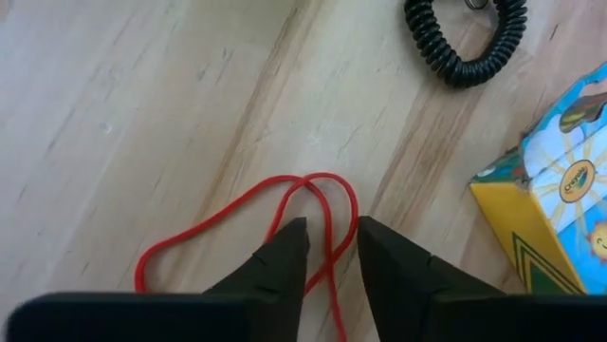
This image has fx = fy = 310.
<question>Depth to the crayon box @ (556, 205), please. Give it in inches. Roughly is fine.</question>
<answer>Around 4 inches</answer>
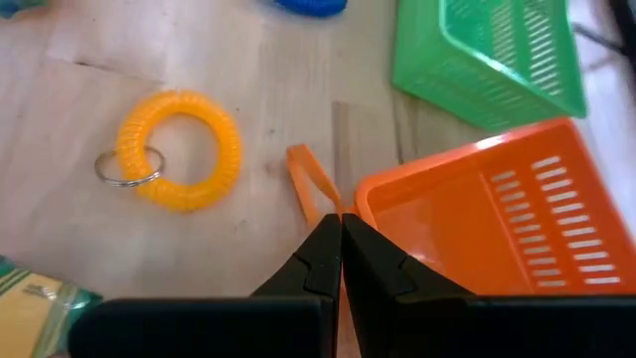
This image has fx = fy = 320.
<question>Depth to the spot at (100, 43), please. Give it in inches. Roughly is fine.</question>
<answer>Around 6 inches</answer>
